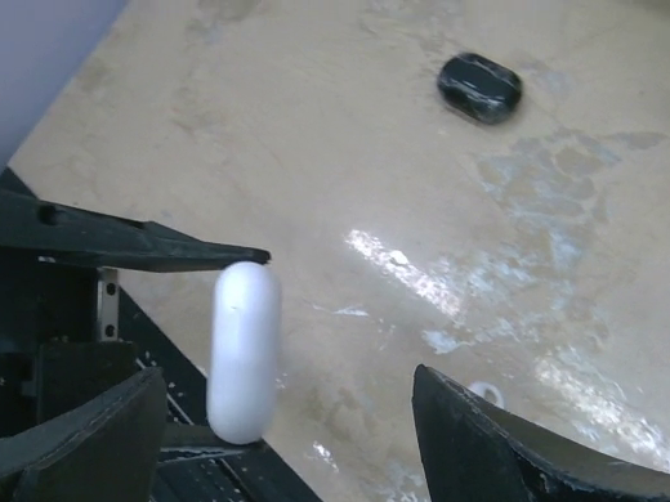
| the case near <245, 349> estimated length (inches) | 2.5 |
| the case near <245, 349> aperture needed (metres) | 0.023 |
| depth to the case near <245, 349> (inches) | 6.8 |
